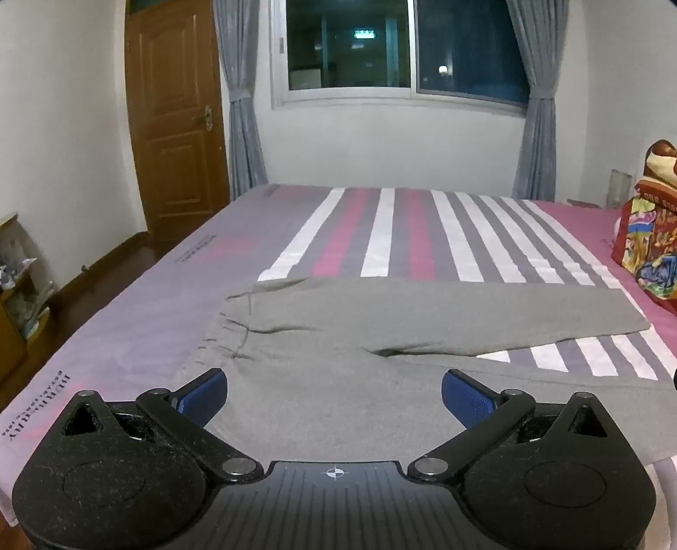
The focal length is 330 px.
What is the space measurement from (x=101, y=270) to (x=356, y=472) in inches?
100.38

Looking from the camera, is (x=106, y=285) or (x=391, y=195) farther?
(x=106, y=285)

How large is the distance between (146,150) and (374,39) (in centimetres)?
180.4

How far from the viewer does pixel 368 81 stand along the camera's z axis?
5.997 ft

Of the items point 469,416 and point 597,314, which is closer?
point 469,416

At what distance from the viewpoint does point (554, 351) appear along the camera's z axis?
1.466ft

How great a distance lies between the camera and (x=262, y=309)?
23.18 inches

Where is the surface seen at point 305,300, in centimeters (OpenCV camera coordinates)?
(-6.1, 4.7, 60.8)

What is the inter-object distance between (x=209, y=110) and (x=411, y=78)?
52.66 inches

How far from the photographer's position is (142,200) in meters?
2.243

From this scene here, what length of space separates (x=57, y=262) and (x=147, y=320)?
5.689ft

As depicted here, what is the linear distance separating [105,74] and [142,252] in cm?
147.8

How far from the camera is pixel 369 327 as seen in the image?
0.534 meters

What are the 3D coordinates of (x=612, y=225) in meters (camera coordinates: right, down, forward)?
(1.169, -0.234, 1.023)

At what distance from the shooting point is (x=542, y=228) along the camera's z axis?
94.0cm

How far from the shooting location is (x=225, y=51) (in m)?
1.571

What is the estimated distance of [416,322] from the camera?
53.7 centimetres

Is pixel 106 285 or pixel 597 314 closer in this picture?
pixel 597 314

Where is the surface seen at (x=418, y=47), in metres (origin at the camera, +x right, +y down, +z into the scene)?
(0.502, -1.452, 1.672)

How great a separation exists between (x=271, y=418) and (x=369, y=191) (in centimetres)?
109.5

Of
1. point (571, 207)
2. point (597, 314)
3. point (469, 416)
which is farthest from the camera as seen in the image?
point (571, 207)

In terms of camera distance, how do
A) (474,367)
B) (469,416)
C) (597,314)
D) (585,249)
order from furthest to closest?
1. (585,249)
2. (597,314)
3. (474,367)
4. (469,416)

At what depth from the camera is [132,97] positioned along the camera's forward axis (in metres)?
1.864
